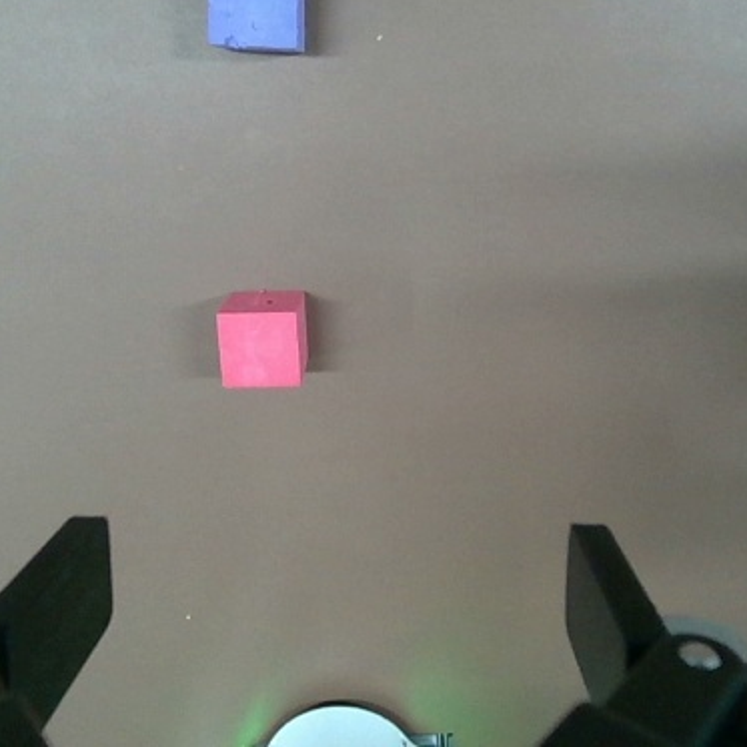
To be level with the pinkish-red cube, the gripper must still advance 41.4 cm.
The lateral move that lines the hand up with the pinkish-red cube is 8.7 cm to the left.
